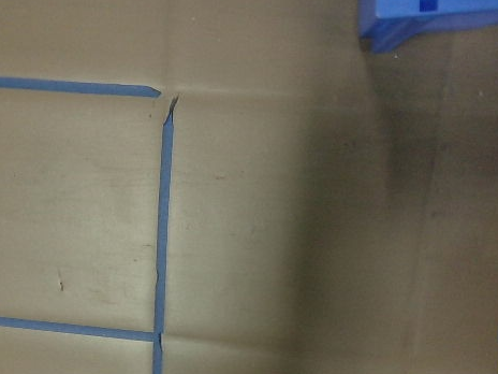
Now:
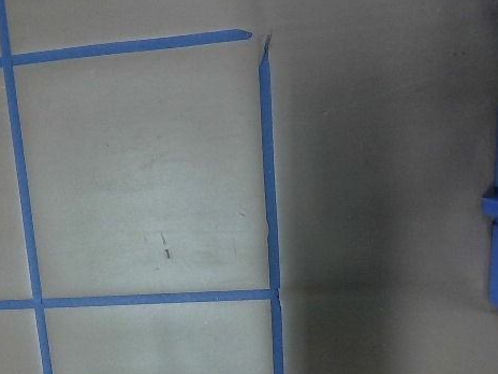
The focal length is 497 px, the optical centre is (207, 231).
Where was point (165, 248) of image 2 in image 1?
[60, 281]
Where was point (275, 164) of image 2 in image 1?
[170, 219]
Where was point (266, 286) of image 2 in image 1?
[150, 329]
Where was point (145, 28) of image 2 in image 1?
[61, 71]
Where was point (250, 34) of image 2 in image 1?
[159, 93]
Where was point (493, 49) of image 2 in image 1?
[382, 144]
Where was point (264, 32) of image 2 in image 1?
[172, 94]
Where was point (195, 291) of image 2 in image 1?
[85, 325]
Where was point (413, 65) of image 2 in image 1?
[307, 146]
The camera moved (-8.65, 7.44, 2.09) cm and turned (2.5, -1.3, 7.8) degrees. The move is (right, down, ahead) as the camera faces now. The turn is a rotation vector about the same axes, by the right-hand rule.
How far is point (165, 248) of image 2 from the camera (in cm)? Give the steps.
In image 1: (60, 281)
Lens distortion: small
With the camera's turn undone = (60, 281) rotated by (-2.5, 1.3, -7.8) degrees = (81, 321)
Disparity in x = 81 - 165 = -84 px
Pixels from centre = 81 - 207 = -126 px
Depth = (focal length * move right - pixels from centre * move ahead) / disparity = (497 * (-8.65) - (-126) * 2.09) / (-84) = (-4299.05 - (-263.34)) / (-84) = -4035.71 / (-84) = 48.0 cm
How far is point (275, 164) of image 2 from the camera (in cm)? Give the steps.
In image 1: (170, 219)
Lens distortion: small
With the camera's turn undone = (170, 219) rotated by (-2.5, 1.3, -7.8) degrees = (181, 245)
Disparity in x = 181 - 275 = -94 px
Pixels from centre = 181 - 207 = -26 px
Depth = (focal length * move right - pixels from centre * move ahead) / disparity = (497 * (-8.65) - (-26) * 2.09) / (-94) = (-4299.05 - (-54.34)) / (-94) = -4244.71 / (-94) = 45.2 cm
